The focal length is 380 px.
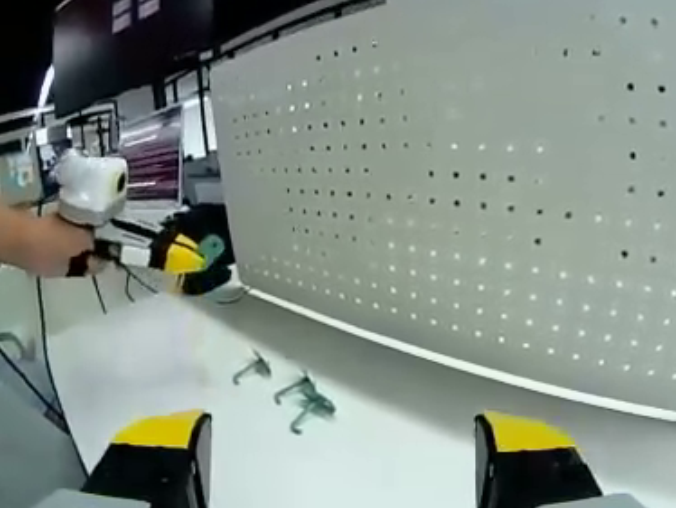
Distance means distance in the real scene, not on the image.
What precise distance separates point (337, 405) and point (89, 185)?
334 millimetres

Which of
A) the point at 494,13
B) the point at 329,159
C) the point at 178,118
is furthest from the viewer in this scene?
the point at 178,118

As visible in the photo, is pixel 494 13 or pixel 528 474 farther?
pixel 494 13

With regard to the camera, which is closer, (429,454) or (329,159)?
(429,454)

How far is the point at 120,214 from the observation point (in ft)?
1.29

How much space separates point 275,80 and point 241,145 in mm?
123

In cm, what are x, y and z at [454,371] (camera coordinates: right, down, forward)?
(12.4, 12.6, 38.3)

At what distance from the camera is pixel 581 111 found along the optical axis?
23.2 cm

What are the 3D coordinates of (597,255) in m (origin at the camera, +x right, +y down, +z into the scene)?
(0.209, 0.004, 0.258)

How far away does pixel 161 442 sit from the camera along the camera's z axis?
83 mm

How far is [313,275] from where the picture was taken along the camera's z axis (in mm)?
502

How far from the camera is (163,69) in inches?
26.28

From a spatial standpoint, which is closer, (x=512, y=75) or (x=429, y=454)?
(x=512, y=75)

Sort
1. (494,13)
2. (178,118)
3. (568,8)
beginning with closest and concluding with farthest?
(568,8) < (494,13) < (178,118)

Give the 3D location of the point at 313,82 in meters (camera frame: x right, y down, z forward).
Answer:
(-0.027, -0.192, 0.398)

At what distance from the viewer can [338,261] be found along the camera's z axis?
460mm

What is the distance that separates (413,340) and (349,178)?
19.5 cm

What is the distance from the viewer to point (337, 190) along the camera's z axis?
1.398ft

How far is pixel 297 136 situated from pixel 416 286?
0.22 m

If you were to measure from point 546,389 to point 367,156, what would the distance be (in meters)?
0.30

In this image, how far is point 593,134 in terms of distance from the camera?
23.2cm

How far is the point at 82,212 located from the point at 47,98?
586.0 centimetres

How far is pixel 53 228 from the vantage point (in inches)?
12.79
